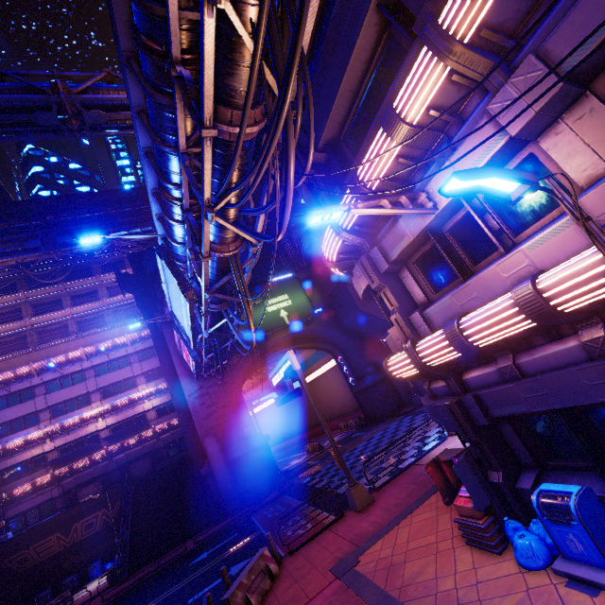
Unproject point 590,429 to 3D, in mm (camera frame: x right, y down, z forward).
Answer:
(5810, 2566, 6105)

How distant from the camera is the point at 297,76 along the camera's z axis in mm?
6180

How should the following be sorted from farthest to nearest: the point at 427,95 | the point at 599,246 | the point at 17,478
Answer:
the point at 17,478 > the point at 427,95 > the point at 599,246

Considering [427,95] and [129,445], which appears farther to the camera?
[129,445]

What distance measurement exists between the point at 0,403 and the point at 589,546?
4881 cm

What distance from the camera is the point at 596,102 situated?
4625 mm

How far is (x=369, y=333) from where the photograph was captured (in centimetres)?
3388

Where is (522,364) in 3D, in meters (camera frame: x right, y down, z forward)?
(4.83, 1.36, 6.65)

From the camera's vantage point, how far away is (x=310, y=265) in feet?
119

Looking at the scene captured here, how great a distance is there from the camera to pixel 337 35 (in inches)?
317

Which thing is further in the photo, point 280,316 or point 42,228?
point 42,228

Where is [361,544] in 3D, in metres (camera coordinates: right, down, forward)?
(1.89, 7.77, 9.70)

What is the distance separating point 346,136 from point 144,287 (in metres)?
29.3

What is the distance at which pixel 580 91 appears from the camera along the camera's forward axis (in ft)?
15.3

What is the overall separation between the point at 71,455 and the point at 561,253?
4211cm

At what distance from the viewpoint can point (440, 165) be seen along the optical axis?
6824mm

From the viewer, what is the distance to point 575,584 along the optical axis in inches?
202

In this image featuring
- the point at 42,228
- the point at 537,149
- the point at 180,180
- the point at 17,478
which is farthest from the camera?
the point at 42,228

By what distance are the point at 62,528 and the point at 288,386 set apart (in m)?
28.4

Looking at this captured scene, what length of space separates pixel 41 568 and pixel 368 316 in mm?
36399

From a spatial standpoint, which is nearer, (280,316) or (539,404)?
(539,404)

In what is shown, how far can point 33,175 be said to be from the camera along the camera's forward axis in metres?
74.3

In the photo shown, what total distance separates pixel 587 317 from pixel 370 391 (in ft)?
95.9
